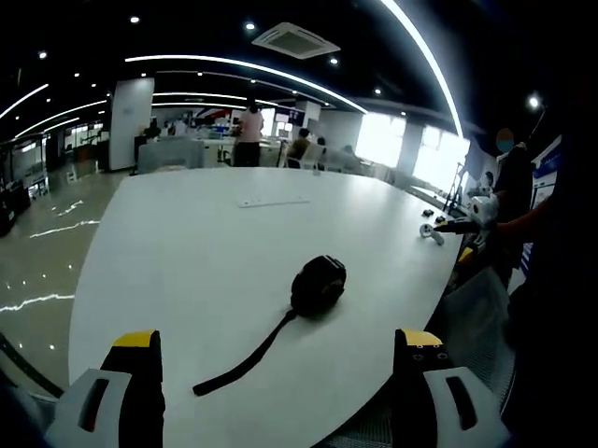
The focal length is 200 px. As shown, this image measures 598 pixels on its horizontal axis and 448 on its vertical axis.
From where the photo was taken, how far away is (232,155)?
10.131 feet

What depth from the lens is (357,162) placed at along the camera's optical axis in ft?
12.664

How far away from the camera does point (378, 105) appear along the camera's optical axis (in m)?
4.198

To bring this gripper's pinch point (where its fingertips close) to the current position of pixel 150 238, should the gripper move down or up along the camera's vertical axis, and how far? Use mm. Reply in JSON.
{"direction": "up", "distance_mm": 53}

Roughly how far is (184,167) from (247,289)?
40.07 inches

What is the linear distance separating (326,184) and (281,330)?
1.013 m

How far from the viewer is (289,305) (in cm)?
30.3

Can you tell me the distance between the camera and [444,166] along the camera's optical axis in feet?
11.006

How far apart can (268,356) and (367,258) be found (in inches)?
14.04

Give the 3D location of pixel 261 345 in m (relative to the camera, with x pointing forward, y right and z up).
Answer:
(0.231, -0.033, -0.144)

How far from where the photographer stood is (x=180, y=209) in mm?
535

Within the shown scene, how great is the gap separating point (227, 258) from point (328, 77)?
205.39 inches

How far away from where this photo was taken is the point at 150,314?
226mm

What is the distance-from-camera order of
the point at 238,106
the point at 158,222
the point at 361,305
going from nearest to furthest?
the point at 361,305
the point at 158,222
the point at 238,106

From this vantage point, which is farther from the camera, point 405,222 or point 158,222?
point 405,222

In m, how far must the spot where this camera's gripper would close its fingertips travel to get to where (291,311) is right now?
0.181

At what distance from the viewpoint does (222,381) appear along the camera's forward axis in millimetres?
176

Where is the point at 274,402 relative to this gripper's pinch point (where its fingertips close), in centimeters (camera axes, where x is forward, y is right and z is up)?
(4.9, -1.7, -12.9)

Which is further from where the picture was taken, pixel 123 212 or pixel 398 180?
pixel 398 180

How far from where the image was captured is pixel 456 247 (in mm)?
692

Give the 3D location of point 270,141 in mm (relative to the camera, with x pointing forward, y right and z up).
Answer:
(3576, -312, 1865)

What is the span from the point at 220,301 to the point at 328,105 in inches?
288.60

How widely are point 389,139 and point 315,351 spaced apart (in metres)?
5.816

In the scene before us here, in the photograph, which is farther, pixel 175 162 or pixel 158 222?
pixel 175 162

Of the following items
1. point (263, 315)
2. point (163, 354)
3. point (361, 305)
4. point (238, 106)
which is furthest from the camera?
point (238, 106)

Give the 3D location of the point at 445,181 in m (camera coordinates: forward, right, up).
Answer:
(3.393, 3.714, 1.280)

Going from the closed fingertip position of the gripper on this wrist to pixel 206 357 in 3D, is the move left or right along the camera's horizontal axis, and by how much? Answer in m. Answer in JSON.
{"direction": "left", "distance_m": 0.103}
